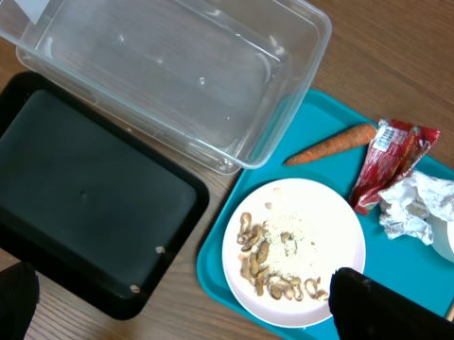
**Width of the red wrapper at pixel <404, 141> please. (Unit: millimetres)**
56 mm

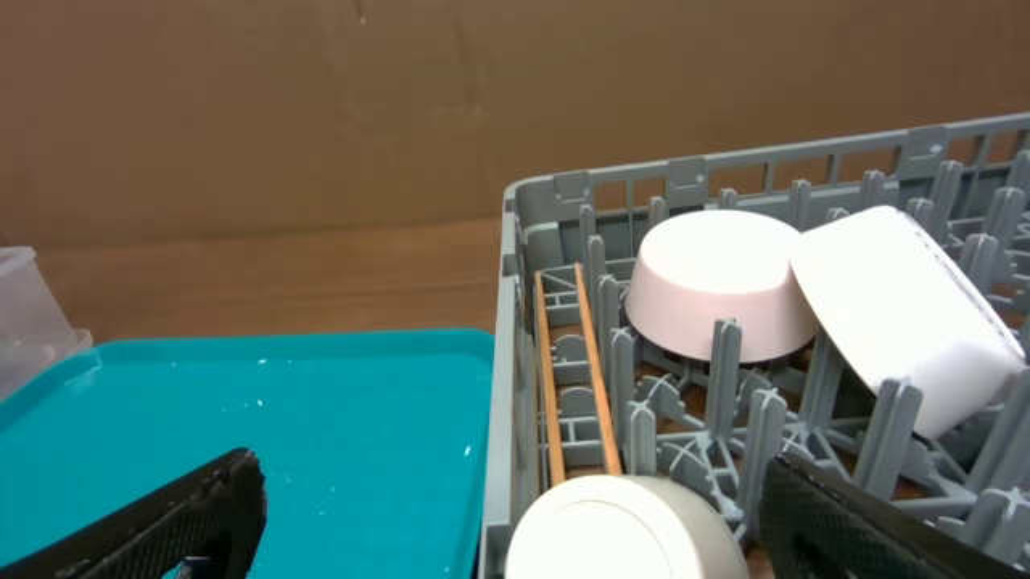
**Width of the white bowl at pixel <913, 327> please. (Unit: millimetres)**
64 mm

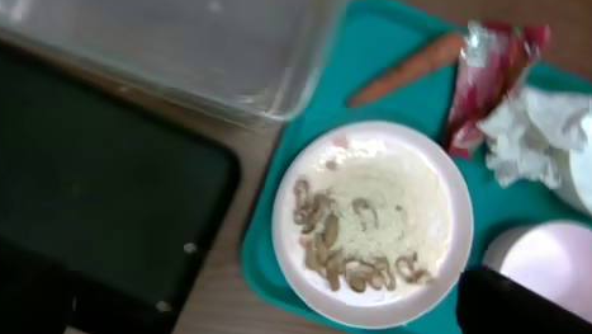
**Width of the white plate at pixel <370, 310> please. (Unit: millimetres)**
186 mm

